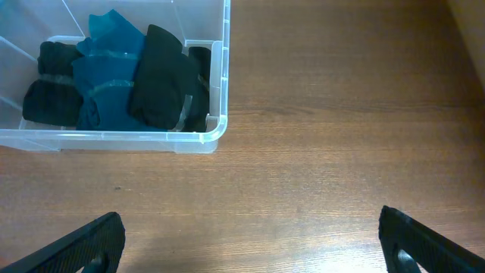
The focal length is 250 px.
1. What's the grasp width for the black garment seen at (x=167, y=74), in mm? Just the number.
95
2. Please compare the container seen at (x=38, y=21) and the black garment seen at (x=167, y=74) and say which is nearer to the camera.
black garment
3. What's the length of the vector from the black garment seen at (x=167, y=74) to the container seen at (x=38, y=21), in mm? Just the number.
309
